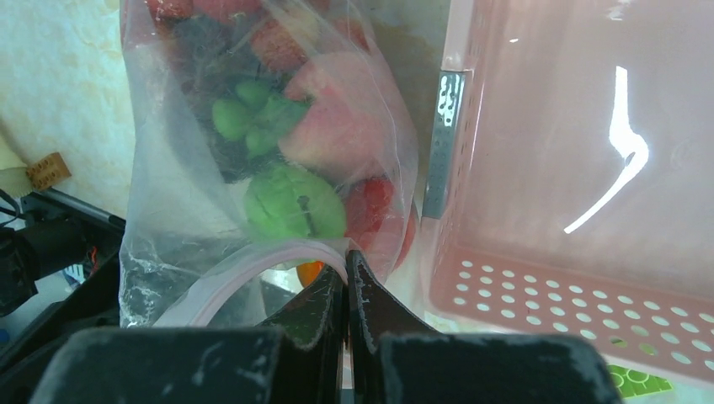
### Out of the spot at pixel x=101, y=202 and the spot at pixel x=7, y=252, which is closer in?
The spot at pixel x=7, y=252

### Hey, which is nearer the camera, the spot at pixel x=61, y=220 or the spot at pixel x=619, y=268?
The spot at pixel x=619, y=268

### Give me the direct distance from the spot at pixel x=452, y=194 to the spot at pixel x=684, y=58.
Approx. 15.2 cm

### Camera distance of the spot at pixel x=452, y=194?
Approx. 22.7 cm

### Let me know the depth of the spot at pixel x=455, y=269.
Approx. 26.3 cm

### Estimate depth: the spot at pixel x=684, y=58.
Approx. 20.7 cm

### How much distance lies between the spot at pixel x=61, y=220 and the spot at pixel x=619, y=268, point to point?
Approx. 57.9 cm

